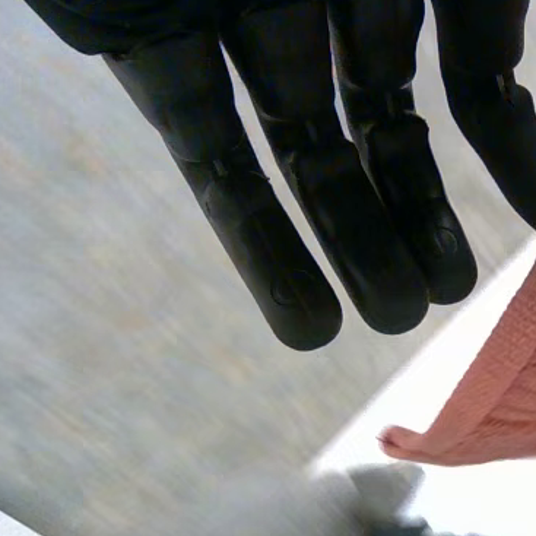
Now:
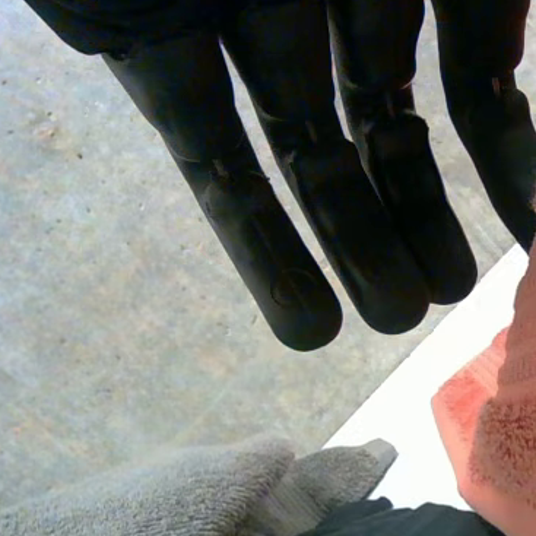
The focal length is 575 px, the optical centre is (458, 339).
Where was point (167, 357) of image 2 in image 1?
[190, 363]
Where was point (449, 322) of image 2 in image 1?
[452, 334]
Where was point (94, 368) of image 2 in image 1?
[120, 374]
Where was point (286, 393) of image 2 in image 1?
[301, 397]
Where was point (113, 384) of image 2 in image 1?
[138, 389]
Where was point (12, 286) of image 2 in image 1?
[42, 297]
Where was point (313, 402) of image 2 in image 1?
[324, 405]
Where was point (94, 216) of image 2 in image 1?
[122, 231]
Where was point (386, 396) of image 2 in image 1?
[395, 403]
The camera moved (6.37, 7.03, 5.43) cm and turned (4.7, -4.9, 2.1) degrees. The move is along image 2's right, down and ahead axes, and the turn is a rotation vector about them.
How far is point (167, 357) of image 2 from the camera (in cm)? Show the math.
Same point in image 1: (190, 363)
Lens distortion: small
With the camera's turn undone = (190, 363) rotated by (-4.7, 4.9, -2.1) degrees = (248, 418)
Disparity in x = 248 − 167 = 81 px
Pixels from centre = 248 − 458 = -210 px
Depth = (focal length × move right − pixels from centre × move ahead) ÷ disparity = (575 × 6.37 − (-210) × 5.43) ÷ 81 = (3662.75 − (-1140.3)) ÷ 81 = 4803.05 ÷ 81 = 59.3 cm
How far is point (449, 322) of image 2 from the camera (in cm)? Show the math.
Same point in image 1: (452, 334)
Lens distortion: small
With the camera's turn undone = (452, 334) rotated by (-4.7, 4.9, -2.1) degrees = (502, 381)
Disparity in y = 381 − 322 = 59 px
Pixels from centre = 381 − 339 = 42 px
Depth = (focal length × move down − pixels from centre × move ahead) ÷ disparity = (575 × 7.03 − 42 × 5.43) ÷ 59 = (4042.25 − 228.06) ÷ 59 = 3814.19 ÷ 59 = 64.6 cm
